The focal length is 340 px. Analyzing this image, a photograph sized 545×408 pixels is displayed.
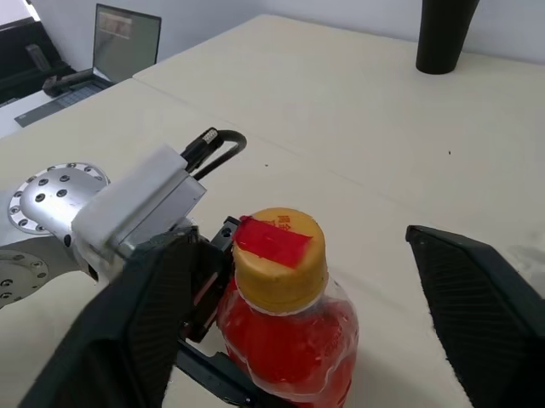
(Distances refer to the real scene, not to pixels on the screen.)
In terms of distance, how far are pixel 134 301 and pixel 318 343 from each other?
0.263ft

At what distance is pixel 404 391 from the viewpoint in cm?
23.2

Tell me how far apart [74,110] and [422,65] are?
610 mm

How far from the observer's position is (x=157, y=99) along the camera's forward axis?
591 mm

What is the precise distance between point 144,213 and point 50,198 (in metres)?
0.089

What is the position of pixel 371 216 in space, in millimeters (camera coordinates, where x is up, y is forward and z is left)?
(-13, 351, -106)

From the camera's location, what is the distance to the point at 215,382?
0.148 meters

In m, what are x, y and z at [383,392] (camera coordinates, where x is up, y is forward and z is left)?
(-0.132, 0.233, -0.079)

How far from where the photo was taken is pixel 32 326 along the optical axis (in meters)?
0.306

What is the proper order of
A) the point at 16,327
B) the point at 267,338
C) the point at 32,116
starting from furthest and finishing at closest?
the point at 32,116 > the point at 16,327 > the point at 267,338

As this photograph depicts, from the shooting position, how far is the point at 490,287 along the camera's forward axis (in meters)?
0.067

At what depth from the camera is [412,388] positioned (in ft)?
0.765

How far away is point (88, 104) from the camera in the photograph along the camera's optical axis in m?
0.612

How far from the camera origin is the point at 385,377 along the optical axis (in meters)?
0.240

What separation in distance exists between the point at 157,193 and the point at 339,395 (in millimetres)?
120

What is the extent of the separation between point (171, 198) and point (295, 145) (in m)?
0.327

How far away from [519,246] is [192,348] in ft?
1.005

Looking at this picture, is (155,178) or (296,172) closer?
(155,178)

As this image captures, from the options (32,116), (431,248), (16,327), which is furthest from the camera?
(32,116)

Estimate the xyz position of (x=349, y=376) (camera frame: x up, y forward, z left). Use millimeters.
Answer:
(-79, 153, -36)

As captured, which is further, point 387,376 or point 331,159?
point 331,159

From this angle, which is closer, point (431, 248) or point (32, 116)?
point (431, 248)

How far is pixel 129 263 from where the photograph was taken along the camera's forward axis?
74mm
